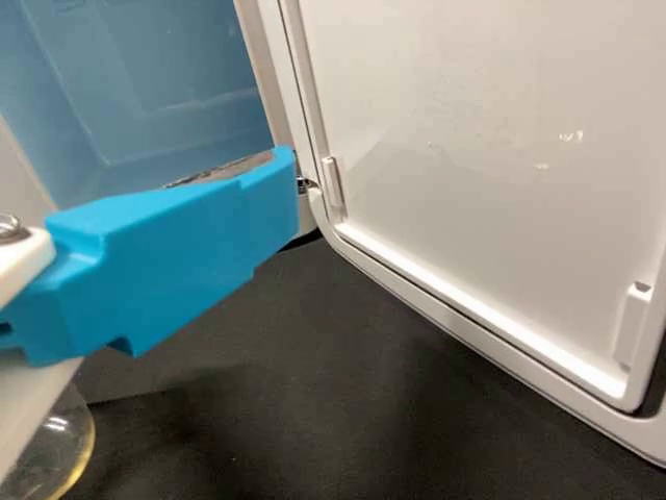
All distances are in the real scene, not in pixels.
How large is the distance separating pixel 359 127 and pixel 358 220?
0.068 metres

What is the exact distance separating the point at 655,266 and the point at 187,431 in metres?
0.226

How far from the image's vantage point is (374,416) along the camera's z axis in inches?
9.10

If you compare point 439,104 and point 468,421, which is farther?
point 468,421

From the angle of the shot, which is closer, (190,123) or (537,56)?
(537,56)

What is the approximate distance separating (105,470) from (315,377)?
11.8 centimetres

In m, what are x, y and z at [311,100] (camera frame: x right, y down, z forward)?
(-0.010, -0.088, 0.266)

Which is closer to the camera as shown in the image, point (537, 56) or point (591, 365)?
point (537, 56)

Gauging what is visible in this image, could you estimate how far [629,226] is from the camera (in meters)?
0.145

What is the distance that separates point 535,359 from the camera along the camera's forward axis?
205mm

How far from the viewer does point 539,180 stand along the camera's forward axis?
165 millimetres

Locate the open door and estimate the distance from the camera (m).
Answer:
(468, 156), 0.188 m

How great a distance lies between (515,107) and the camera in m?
0.159

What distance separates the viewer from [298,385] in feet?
0.840

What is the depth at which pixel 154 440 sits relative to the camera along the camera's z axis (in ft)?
0.810

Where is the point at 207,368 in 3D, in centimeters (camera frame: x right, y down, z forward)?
(-7.5, 7.2, 28.1)

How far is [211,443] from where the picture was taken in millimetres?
238

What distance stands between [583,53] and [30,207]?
0.399 m
